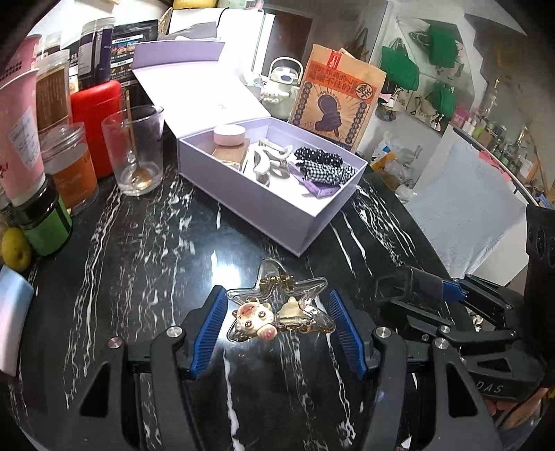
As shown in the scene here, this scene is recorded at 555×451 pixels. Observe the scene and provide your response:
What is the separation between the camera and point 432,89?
4.771 feet

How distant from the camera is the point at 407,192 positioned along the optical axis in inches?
57.08

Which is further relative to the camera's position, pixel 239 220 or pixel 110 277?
pixel 239 220

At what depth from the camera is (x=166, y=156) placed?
0.32 m

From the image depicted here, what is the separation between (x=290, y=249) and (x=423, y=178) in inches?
71.26

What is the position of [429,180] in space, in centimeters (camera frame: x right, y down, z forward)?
(127.8, -45.6, 141.0)

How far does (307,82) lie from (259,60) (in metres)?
0.77

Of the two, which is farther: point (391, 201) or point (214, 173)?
point (391, 201)

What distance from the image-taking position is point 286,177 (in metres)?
0.34

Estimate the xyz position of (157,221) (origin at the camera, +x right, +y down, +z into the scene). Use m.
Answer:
(-0.142, -0.016, 0.226)

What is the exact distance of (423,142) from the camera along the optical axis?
5.541 feet

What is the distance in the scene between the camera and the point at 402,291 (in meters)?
0.12

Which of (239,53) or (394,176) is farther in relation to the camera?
(394,176)

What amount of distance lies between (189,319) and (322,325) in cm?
6.6

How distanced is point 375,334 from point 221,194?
0.773ft

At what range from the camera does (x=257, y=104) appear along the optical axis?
1.255 ft

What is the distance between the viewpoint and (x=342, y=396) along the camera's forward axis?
0.14 meters

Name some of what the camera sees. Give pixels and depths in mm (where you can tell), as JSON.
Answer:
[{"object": "clear star-shaped hair clip", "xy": [281, 305]}, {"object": "open lilac box", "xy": [277, 205], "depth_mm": 214}, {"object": "red canister", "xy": [97, 121]}, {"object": "drinking glass", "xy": [137, 149]}]
